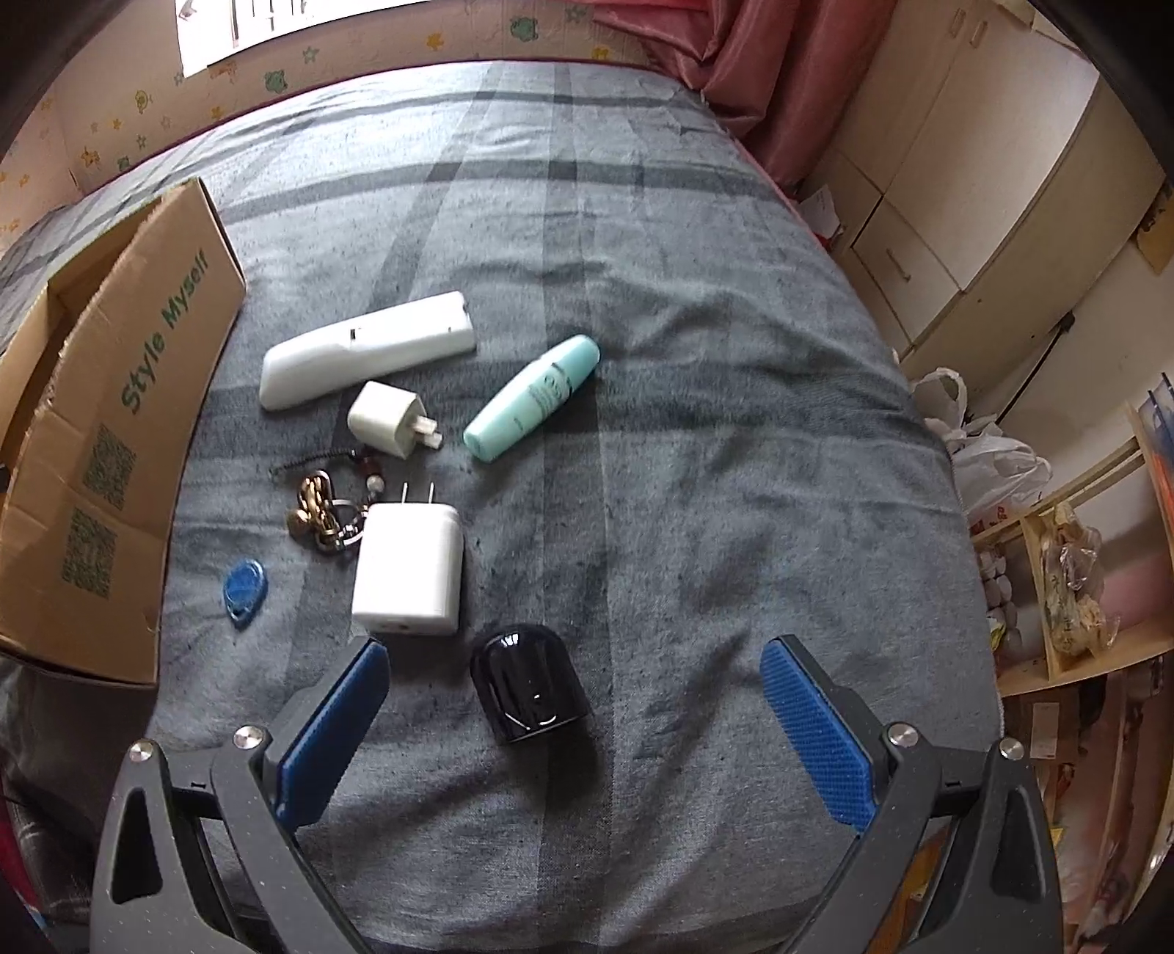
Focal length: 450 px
Operator: Could you tell me the width of the smooth mint-green bottle at (x=548, y=379) in cm? Just the number.
Robot: 2.5
Operator: What distance separates the smooth mint-green bottle at (x=548, y=379) from the blue oval fob at (x=246, y=584) in cm? Just the number.
Robot: 17.9
